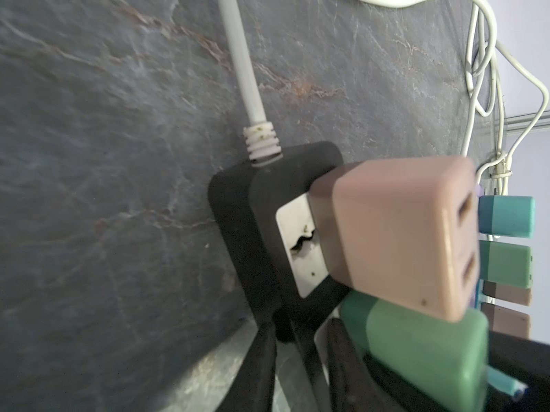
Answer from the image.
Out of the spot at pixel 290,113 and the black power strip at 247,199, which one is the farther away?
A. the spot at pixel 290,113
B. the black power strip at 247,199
A
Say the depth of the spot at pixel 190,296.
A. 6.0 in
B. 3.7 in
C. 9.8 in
B
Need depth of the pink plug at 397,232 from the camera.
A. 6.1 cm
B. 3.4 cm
A
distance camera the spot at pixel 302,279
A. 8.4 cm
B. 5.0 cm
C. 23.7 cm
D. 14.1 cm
A
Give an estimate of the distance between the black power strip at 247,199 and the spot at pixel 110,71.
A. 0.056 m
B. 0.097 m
A
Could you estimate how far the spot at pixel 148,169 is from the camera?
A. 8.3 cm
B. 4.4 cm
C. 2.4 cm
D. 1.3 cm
A
